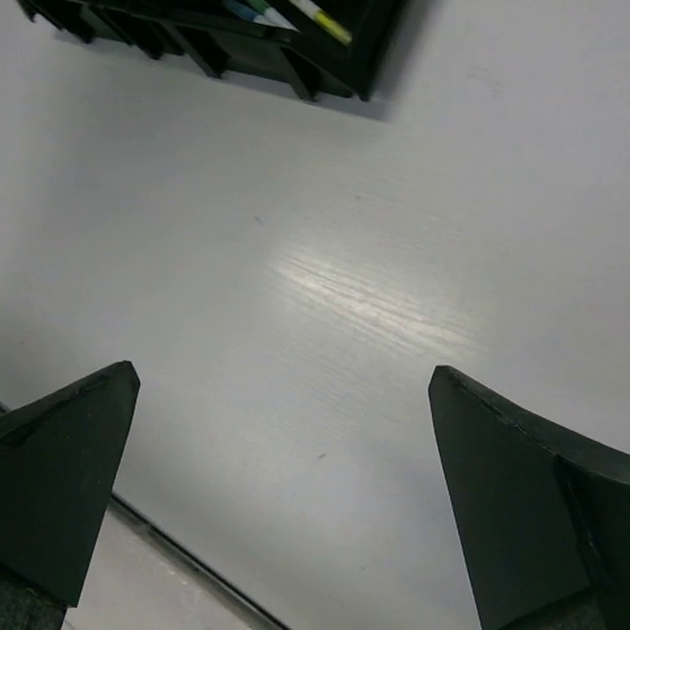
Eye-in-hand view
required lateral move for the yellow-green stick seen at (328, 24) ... Right.
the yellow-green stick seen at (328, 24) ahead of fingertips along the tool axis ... 328 mm.
